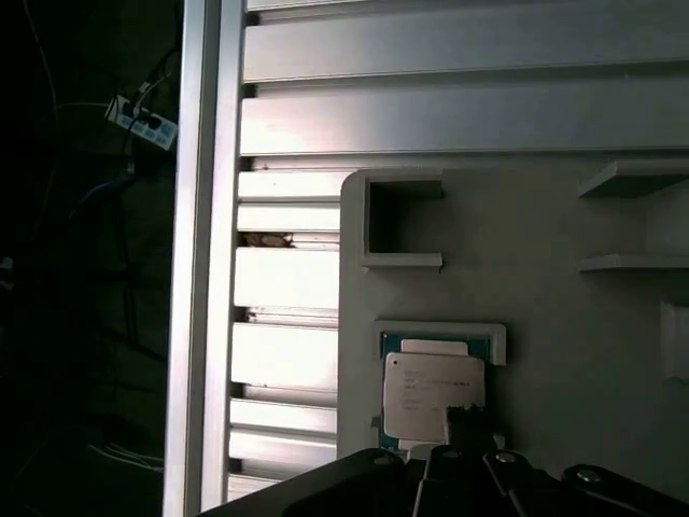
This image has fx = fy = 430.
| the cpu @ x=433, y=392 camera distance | 180 mm |
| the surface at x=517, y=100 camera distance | 194 mm |
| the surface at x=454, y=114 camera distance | 200 mm |
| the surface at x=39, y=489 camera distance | 1098 mm |
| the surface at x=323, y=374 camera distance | 205 mm |
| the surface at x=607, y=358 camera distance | 175 mm |
